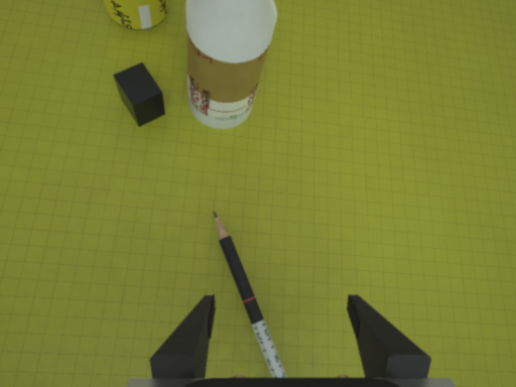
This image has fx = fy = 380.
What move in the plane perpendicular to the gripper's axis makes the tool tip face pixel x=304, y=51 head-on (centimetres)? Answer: Right by 3.2 centimetres; up by 10.9 centimetres
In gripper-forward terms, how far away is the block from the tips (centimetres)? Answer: 13.3 centimetres
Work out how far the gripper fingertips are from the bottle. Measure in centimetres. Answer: 14.5 centimetres
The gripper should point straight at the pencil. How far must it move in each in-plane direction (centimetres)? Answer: Left by 1.7 centimetres; down by 5.4 centimetres
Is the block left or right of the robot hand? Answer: Left
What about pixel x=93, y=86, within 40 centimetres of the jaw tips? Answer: Yep
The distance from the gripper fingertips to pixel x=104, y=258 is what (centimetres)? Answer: 14.9 centimetres
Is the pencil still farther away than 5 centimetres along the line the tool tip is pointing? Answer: Yep
